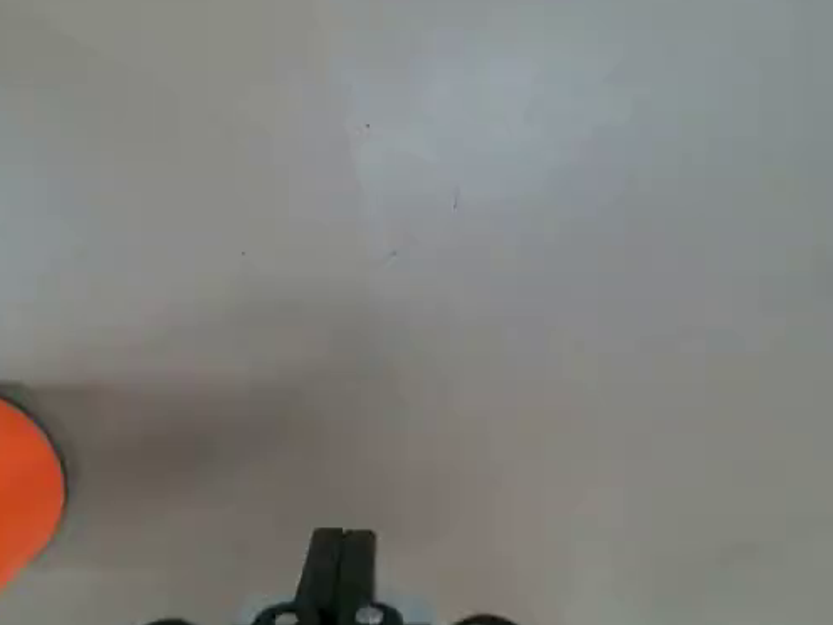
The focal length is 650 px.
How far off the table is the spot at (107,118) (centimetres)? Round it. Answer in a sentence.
It's 0 centimetres up.
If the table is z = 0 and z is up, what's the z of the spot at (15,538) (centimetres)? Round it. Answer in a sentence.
It's 9 centimetres up.
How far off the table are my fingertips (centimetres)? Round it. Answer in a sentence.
The drop is 43 centimetres.
